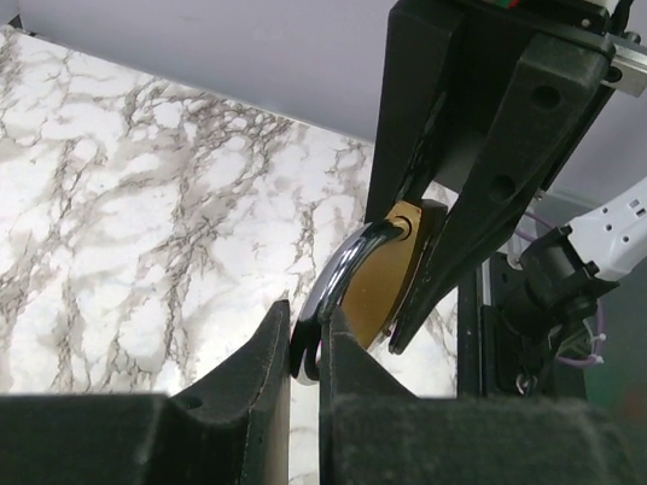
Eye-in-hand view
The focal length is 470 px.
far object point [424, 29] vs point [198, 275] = Point [198, 275]
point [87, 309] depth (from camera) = 468 millimetres
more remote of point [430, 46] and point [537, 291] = Point [537, 291]
